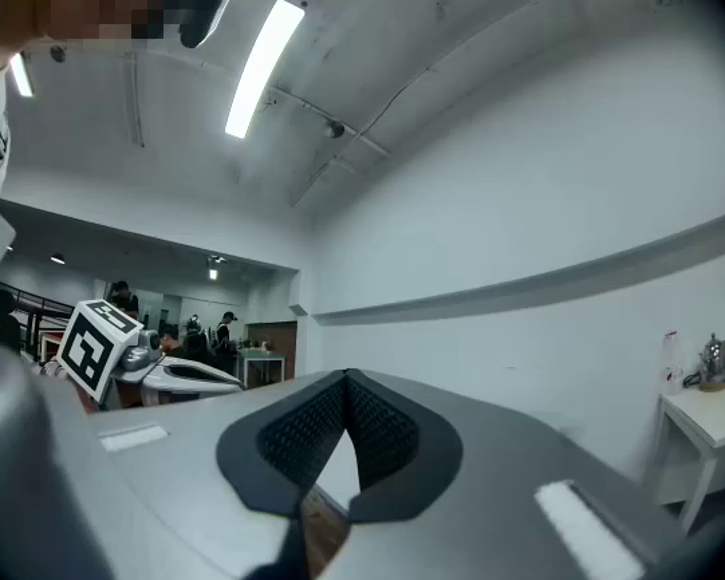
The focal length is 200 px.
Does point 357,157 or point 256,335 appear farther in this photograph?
point 256,335

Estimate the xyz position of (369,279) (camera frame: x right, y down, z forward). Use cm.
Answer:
(6.8, -10.7, 201.4)

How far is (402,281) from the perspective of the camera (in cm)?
167.4

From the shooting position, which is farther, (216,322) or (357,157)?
(216,322)

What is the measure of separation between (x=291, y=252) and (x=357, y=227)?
125.1cm

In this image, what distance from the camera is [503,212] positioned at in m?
1.076

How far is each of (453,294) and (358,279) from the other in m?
1.061

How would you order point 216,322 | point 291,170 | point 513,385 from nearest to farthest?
point 513,385
point 291,170
point 216,322

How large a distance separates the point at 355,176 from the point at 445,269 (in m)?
1.875

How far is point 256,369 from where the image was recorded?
5056mm

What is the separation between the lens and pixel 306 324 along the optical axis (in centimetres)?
293.2

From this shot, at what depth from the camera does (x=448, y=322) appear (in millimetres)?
1465

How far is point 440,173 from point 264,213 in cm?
250.0

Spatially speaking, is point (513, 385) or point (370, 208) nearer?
point (513, 385)

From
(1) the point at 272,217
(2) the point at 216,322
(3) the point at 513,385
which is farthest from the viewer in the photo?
(2) the point at 216,322

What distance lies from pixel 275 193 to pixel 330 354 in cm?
261.7

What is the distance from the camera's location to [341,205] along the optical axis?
8.811ft

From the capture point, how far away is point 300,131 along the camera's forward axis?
1791 millimetres

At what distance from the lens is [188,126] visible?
1361 millimetres

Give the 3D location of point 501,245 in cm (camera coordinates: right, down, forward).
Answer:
(84.8, -25.3, 107.7)

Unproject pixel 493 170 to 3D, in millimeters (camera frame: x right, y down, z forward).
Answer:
(916, -797, 1118)

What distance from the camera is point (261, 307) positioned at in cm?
513.5

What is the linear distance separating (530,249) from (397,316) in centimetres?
120.1
